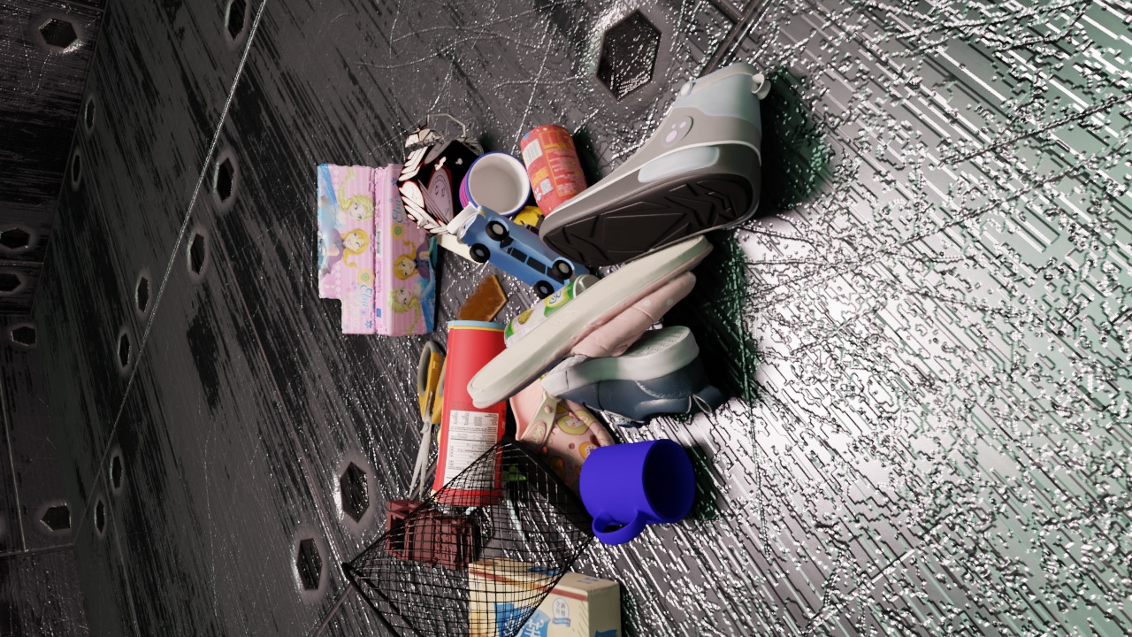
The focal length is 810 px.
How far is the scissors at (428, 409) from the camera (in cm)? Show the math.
Edge pixels: (434, 341), (419, 496)
Physical size across the line of sight ~ 20.7 cm
Size in pixels = sqrt((434 - 419)**2 + (496 - 341)**2) = 156 px
Distance from the camera = focal length * physical size / size in pixels = 810 * 20.7 / 156 = 107.5 cm
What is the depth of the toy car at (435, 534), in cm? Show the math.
Edge pixels: (386, 525), (473, 544)
Physical size across the line of sight ~ 11.9 cm
Size in pixels = sqrt((473 - 386)**2 + (544 - 525)**2) = 89 px
Distance from the camera = focal length * physical size / size in pixels = 810 * 11.9 / 89 = 108.3 cm
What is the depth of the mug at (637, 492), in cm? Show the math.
Edge pixels: (579, 490), (695, 490)
Physical size across the line of sight ~ 11.4 cm
Size in pixels = 695 - 579 = 116 px
Distance from the camera = focal length * physical size / size in pixels = 810 * 11.4 / 116 = 79.6 cm
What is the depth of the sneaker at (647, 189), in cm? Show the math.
Edge pixels: (576, 262), (768, 79)
Physical size across the line of sight ~ 25.9 cm
Size in pixels = sqrt((768 - 576)**2 + (262 - 79)**2) = 265 px
Distance from the camera = focal length * physical size / size in pixels = 810 * 25.9 / 265 = 79.2 cm
